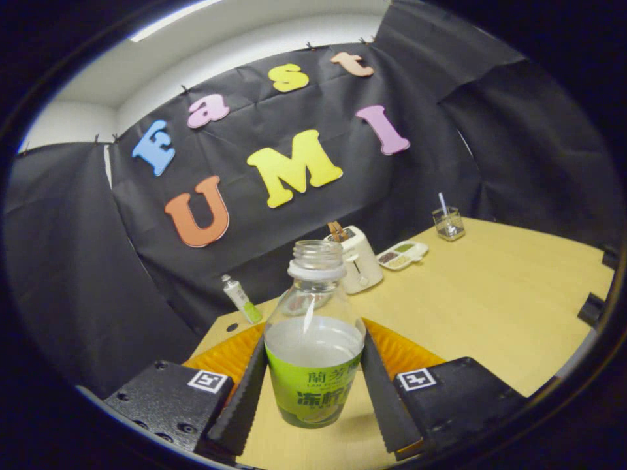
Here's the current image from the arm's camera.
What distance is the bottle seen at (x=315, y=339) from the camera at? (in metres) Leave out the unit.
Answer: 0.095
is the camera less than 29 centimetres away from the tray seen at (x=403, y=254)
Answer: no
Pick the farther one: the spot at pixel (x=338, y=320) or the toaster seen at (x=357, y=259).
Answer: toaster seen at (x=357, y=259)
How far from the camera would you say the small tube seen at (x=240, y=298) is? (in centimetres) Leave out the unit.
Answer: 62.6
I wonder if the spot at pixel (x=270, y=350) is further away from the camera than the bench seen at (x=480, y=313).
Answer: no
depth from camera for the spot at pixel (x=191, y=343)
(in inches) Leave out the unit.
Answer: 29.7
